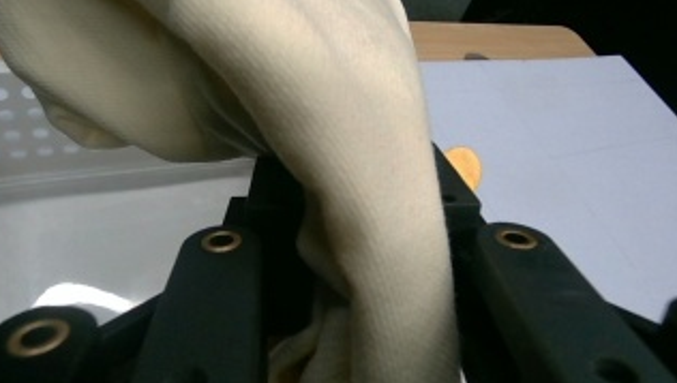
> Which of the two, the spot at (140, 281) or the spot at (230, 63), is further from the camera?
spot at (140, 281)
> Do you think the spot at (24, 105) or the spot at (491, 279) is closer to the camera?
spot at (491, 279)
> Give me the direct distance from the spot at (20, 362) to the spot at (491, 279). (in m) Just the number.
0.066
> How much farther from the viewer is the spot at (328, 208) than the spot at (20, 362)? (in m) Just the number.
0.022
> Find the depth of the spot at (41, 274). (in m) Just the number.
0.263
> Find the distance between the spot at (24, 105) and the spot at (328, 208). (in m) Just the number.
0.259
